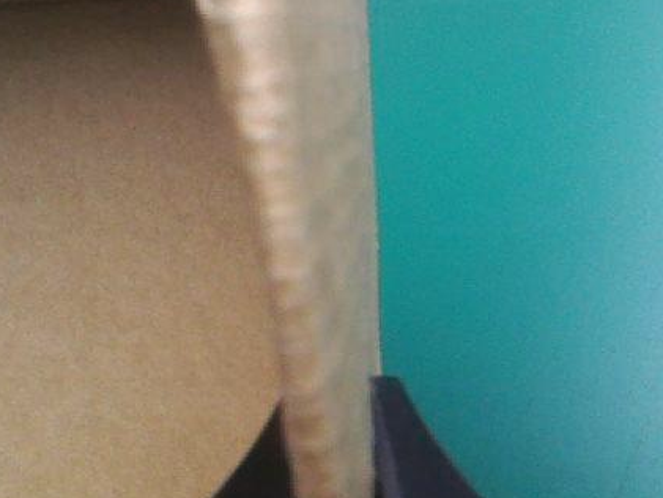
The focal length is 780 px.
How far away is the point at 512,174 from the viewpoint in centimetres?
41.0

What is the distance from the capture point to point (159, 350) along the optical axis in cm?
19.5

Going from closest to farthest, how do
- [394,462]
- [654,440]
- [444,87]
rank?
1. [394,462]
2. [654,440]
3. [444,87]

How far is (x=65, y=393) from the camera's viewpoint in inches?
7.85

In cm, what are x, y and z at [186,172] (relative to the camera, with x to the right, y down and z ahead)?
(-3.5, -1.9, 19.0)

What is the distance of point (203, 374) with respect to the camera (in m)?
0.194

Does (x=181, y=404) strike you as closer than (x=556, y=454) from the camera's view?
Yes

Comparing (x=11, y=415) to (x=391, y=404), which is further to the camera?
(x=11, y=415)

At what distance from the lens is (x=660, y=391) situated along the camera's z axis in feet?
1.066

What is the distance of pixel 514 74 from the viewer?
44.1 centimetres

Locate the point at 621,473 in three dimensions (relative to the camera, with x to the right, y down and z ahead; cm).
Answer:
(11.7, 9.0, 31.7)

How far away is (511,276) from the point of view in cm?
38.2

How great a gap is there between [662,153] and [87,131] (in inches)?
11.24

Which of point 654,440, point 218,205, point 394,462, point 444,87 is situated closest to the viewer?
point 394,462

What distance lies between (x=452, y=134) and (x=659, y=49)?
0.114 meters

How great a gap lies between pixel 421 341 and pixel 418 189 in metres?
0.092

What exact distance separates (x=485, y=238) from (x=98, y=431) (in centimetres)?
24.9

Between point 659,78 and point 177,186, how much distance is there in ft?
0.977

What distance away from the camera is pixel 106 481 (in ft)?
0.656

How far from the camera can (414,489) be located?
0.087 m

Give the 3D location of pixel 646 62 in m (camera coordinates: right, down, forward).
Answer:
(0.163, -0.097, 0.403)

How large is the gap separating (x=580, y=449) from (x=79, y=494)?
0.212m

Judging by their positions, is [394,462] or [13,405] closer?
[394,462]
